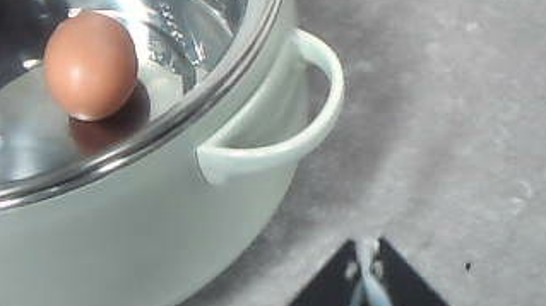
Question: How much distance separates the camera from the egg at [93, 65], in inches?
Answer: 14.2 in

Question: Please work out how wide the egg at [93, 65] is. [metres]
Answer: 0.044 m

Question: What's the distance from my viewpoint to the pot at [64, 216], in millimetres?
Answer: 267 mm

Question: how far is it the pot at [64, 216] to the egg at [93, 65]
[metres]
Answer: 0.112 m

